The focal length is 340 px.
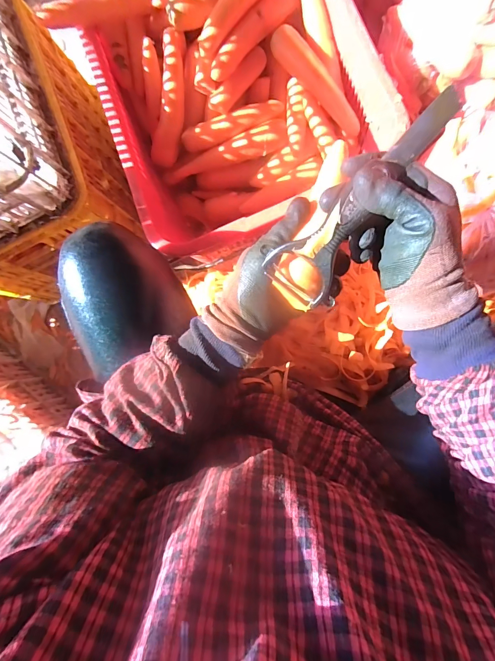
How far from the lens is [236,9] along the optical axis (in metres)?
0.539

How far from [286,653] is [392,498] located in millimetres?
258

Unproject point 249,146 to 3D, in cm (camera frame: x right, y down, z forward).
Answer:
(0.4, -34.5, 63.5)

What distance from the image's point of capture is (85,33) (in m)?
0.598

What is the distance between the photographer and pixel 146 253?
48.3cm

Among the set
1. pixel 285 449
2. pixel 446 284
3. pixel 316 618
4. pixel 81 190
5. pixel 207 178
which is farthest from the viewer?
pixel 207 178

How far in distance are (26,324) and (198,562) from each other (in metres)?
0.895

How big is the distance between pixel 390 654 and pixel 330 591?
0.036 m

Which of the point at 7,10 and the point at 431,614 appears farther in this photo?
the point at 7,10

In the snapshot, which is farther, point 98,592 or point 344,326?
point 344,326

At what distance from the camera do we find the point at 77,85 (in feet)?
2.516

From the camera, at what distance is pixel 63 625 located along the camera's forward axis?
163mm

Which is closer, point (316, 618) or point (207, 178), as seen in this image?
point (316, 618)

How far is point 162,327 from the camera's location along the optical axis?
0.482 meters

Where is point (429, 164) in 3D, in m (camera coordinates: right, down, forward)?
(0.267, -0.243, 0.495)

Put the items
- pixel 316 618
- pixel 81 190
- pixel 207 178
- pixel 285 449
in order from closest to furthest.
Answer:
pixel 316 618 → pixel 285 449 → pixel 81 190 → pixel 207 178

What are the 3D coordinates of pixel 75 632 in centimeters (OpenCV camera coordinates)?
(-8.4, 14.7, 16.4)

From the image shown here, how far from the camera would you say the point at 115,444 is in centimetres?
30.1

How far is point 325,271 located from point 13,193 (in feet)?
1.595

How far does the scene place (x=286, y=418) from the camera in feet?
1.250

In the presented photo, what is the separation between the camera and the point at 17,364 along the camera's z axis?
34.14 inches

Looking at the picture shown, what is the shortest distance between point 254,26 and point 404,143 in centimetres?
46.8

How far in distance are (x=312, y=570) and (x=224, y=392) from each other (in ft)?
0.573
